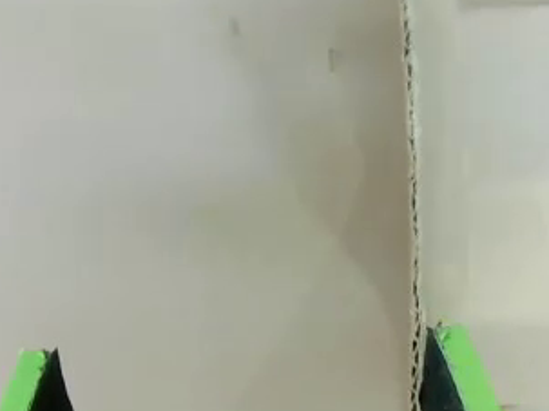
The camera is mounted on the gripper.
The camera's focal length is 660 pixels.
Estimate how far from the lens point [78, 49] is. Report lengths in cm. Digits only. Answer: 37.6
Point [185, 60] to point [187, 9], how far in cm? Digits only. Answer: 3.0
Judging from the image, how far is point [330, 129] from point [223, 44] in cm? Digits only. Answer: 7.7
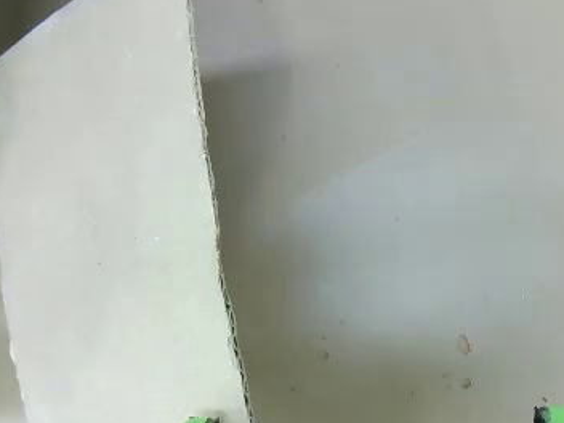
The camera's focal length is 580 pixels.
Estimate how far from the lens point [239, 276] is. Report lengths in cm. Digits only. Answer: 31.6
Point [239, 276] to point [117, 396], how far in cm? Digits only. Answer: 15.7
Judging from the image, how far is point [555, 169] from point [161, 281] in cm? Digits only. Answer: 24.4
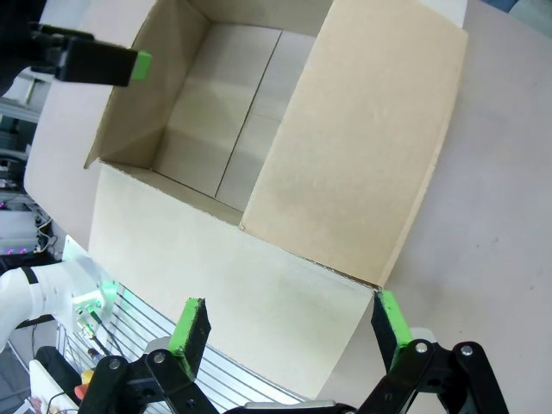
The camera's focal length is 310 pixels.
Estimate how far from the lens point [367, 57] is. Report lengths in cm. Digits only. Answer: 21.0
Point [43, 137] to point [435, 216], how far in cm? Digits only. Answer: 77.4
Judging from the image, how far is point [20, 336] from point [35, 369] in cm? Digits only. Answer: 248.1
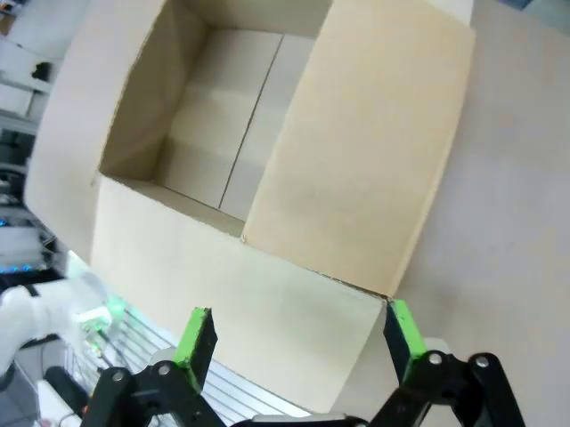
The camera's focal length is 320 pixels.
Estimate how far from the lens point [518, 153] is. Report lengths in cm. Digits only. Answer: 28.4
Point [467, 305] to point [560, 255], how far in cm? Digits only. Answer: 12.8
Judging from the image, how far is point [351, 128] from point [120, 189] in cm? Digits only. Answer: 26.8
